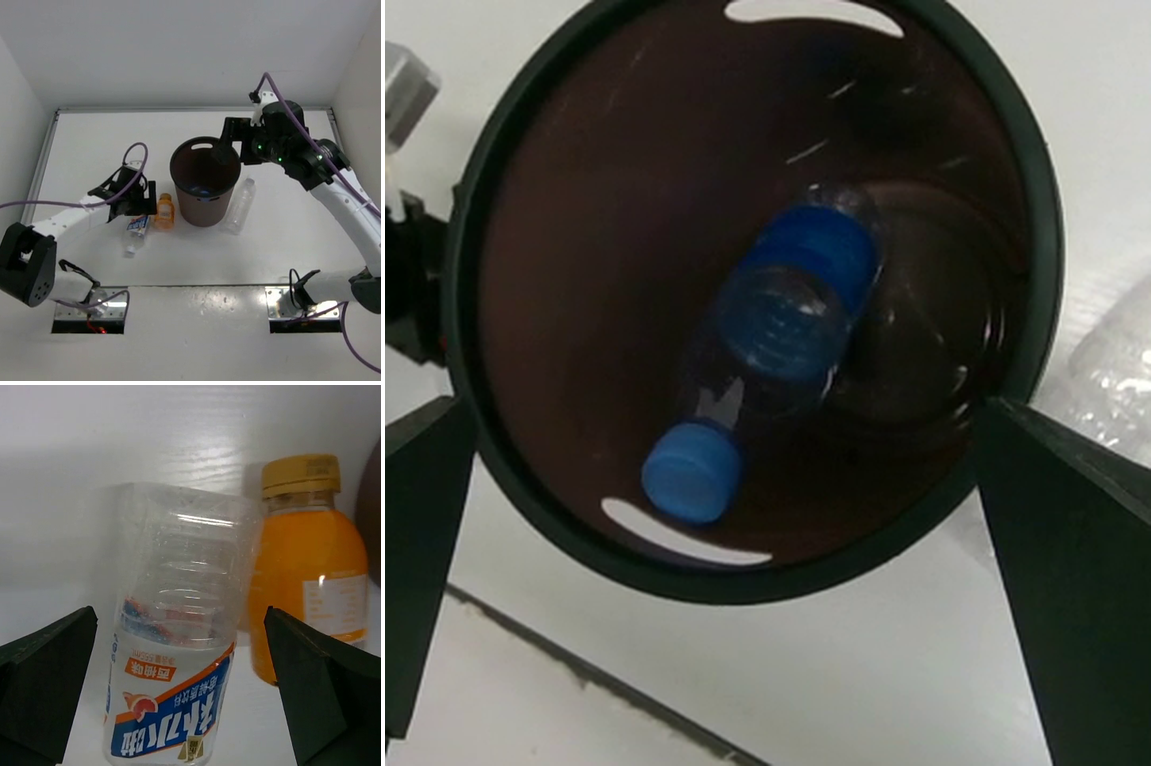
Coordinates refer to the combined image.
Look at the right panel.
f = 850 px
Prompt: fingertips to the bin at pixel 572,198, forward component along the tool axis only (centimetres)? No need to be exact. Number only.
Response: 15

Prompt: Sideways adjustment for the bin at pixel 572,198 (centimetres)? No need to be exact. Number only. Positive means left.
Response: 6

